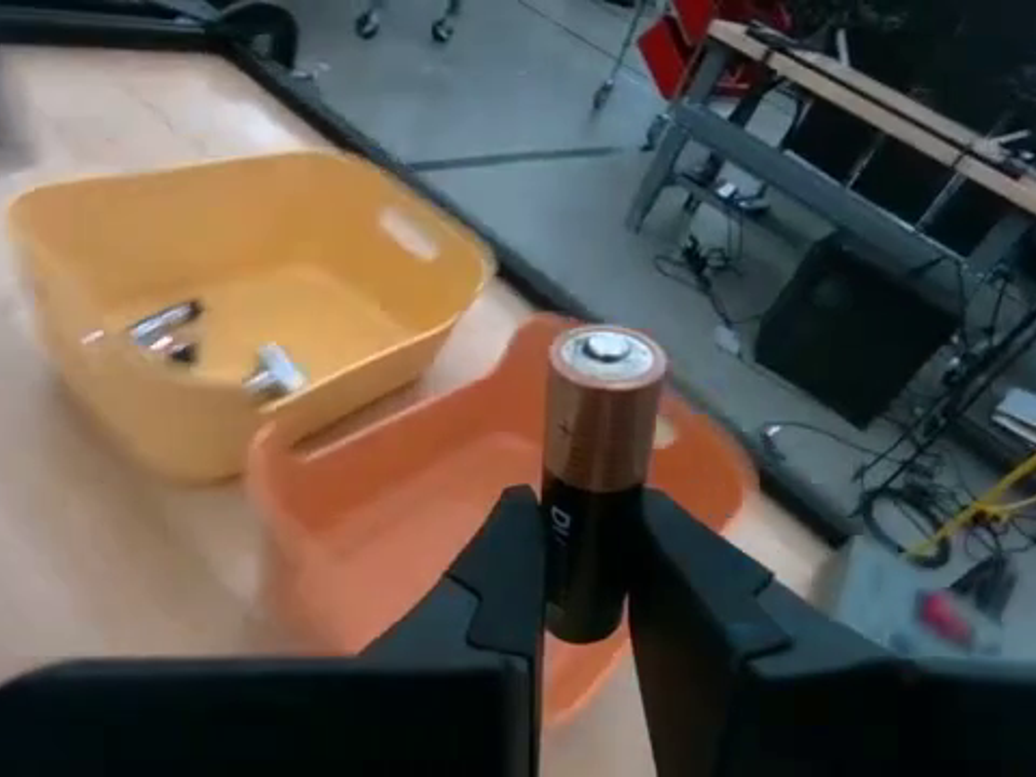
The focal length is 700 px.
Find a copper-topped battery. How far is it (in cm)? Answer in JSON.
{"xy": [607, 376], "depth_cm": 7.8}
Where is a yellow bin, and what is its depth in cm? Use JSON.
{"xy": [329, 270], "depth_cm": 44.5}
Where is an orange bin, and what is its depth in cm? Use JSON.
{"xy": [376, 503], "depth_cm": 33.1}
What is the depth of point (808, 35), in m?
2.835
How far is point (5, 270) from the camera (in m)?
0.362
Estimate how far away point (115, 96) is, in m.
0.530
